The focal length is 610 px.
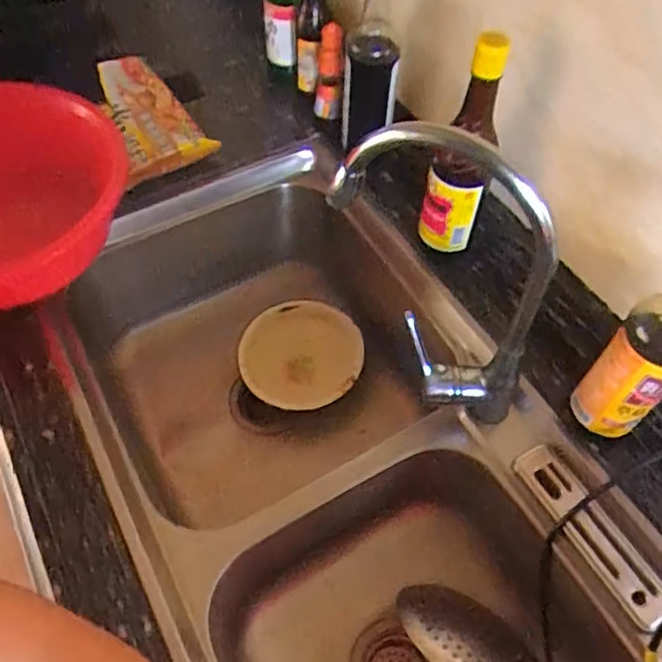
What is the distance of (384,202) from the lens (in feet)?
2.83

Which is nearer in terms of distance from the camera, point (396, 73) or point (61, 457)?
point (61, 457)

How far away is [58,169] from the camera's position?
0.80 meters

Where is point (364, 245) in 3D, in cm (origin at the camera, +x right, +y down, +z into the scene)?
(4.9, -12.7, 90.6)

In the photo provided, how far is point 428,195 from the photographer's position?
2.178 feet

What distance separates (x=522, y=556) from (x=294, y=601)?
25.5 cm

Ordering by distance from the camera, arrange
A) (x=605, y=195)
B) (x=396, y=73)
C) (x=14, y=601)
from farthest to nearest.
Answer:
1. (x=396, y=73)
2. (x=605, y=195)
3. (x=14, y=601)

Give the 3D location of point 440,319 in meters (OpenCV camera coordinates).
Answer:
(0.137, -0.015, 0.760)

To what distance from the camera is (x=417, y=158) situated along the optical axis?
2.580 ft

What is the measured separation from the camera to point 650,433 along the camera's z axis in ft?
1.91

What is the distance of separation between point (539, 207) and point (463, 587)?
0.44m

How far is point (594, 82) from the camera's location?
1.705 ft

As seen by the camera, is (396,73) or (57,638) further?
(396,73)

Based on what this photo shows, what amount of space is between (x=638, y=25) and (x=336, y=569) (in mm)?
591

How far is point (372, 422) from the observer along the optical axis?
84.9 centimetres

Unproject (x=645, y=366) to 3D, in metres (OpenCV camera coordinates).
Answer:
(0.250, 0.028, 0.482)

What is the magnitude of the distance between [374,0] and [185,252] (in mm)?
429

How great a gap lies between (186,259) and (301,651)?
54.5 cm

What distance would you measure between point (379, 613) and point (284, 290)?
471mm

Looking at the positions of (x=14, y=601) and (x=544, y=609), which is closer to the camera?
(x=14, y=601)

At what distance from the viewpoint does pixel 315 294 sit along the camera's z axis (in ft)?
3.07

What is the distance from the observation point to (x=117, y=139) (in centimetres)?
75.0

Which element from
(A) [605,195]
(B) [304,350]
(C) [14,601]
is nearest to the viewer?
(C) [14,601]
